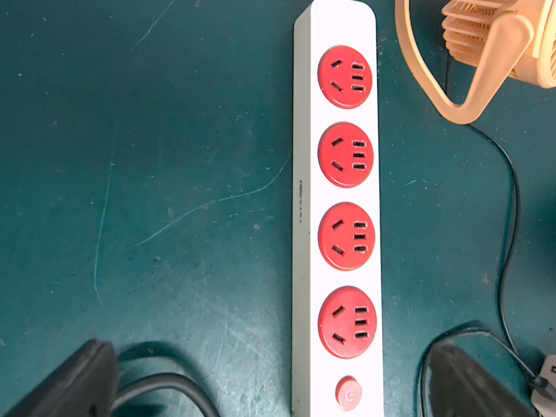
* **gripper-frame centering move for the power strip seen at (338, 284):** right 3.5 cm and down 5.9 cm
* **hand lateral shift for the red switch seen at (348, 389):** right 4.0 cm
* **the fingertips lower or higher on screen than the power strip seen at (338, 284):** lower
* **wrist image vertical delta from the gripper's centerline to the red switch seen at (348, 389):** down 10.2 cm
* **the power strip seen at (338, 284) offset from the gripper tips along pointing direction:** 8.6 cm
